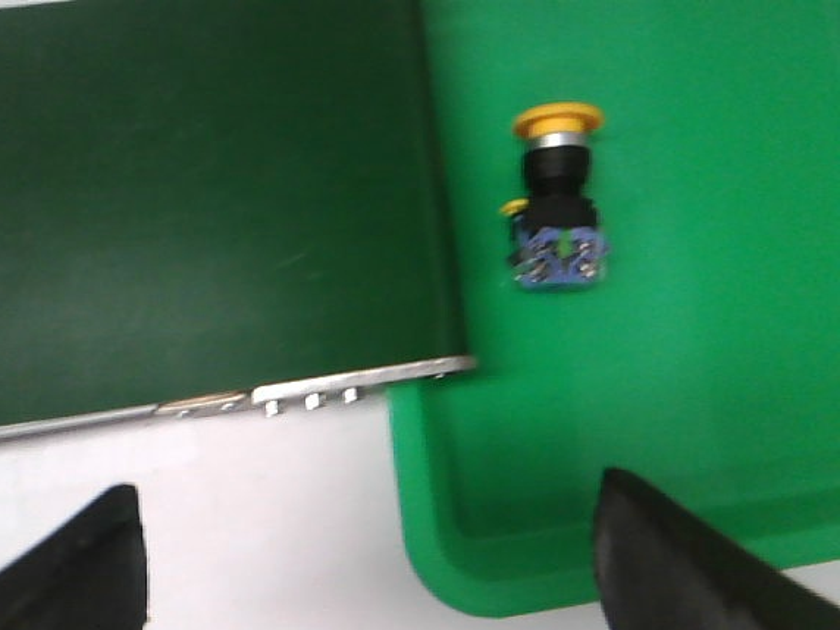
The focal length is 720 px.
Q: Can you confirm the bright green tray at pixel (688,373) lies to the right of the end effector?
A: yes
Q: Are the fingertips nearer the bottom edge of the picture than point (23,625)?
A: No.
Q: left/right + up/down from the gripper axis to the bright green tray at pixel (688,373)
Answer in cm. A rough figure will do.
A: Move the gripper 14 cm to the right and 6 cm down.
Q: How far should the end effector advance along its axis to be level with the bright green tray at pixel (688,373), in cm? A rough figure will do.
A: 21 cm along the approach axis.
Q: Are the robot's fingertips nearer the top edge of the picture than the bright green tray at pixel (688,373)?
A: No.
